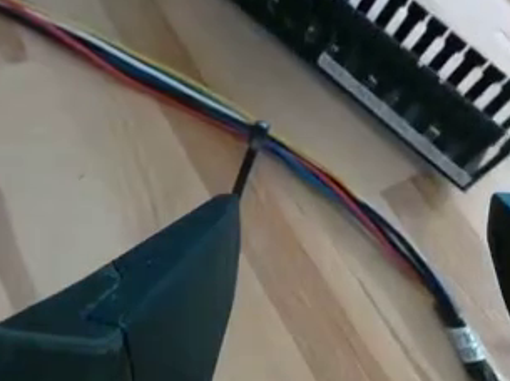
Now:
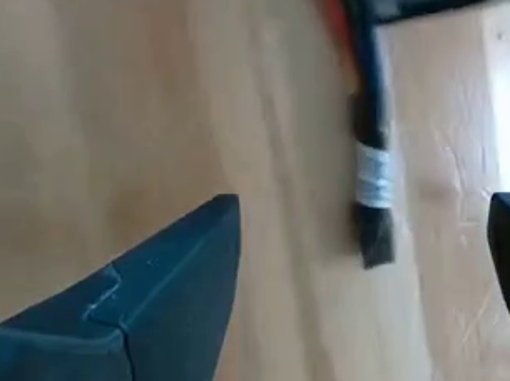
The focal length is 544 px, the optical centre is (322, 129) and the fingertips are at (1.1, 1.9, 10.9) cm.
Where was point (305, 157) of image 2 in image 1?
[424, 350]
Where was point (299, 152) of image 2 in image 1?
[420, 349]
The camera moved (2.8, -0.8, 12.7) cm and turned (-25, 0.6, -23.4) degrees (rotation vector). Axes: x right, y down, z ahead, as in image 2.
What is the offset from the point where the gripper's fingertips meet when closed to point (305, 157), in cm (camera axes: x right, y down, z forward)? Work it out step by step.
Same point in image 1: (424, 350)
Lens distortion: small
Without the rotation = (424, 350) rotated by (25, -0.6, 23.4) degrees = (368, 126)
Parallax in x = 368 - 305 = 63 px
Pixels from centre = 368 - 322 = 46 px
Depth = (focal length * move right - pixels from centre * move ahead) / parallax = (544 * 2.8 - 46 * 12.7) / 63 = (1523.2 - 584.2) / 63 = 939 / 63 = 14.9 cm
Right of the camera = (x - centre x) * depth / focal length = (305 - 322) * 14.9 / 544 = -0.5 cm
Down from the camera = (y - centre y) * depth / focal length = (157 - 129) * 14.9 / 544 = 0.8 cm
From the fingertips = (right, down, depth) - fingertips = (-0.5, 0.8, 14.9) - (1.1, 1.9, 10.9) = (-1.6, -1.1, 4.0) cm
Between the fingers? no
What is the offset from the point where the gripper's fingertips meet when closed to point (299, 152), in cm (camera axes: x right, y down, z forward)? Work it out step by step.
Same point in image 1: (420, 349)
Lens distortion: small
Without the rotation = (420, 349) rotated by (25, -0.6, 23.4) degrees = (365, 124)
Parallax in x = 365 - 299 = 66 px
Pixels from centre = 365 - 322 = 43 px
Depth = (focal length * move right - pixels from centre * move ahead) / parallax = (544 * 2.8 - 43 * 12.7) / 66 = (1523.2 - 546.1) / 66 = 977.1 / 66 = 14.8 cm
Right of the camera = (x - centre x) * depth / focal length = (299 - 322) * 14.8 / 544 = -0.6 cm
Down from the camera = (y - centre y) * depth / focal length = (152 - 129) * 14.8 / 544 = 0.6 cm
From the fingertips = (right, down, depth) - fingertips = (-0.6, 0.6, 14.8) - (1.1, 1.9, 10.9) = (-1.7, -1.3, 3.9) cm
Between the fingers? no
